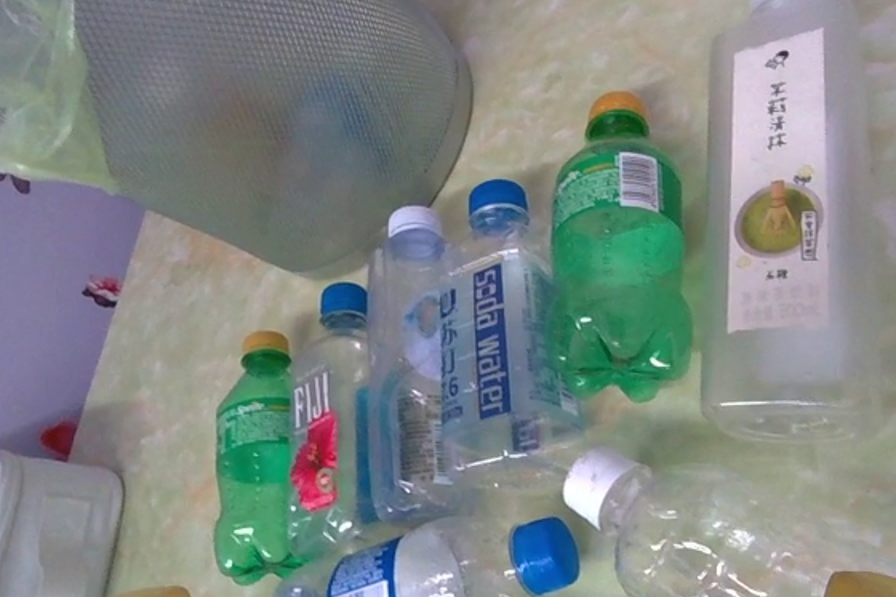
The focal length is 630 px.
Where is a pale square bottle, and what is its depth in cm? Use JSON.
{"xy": [791, 359], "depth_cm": 20.5}
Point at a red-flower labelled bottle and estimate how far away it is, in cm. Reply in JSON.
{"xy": [328, 509], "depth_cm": 31.2}
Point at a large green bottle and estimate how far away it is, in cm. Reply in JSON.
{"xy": [621, 314], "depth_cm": 24.4}
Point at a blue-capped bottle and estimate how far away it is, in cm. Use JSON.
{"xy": [511, 410], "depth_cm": 26.5}
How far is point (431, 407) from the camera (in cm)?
30.4
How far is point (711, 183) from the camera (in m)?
0.246
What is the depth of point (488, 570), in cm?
26.6
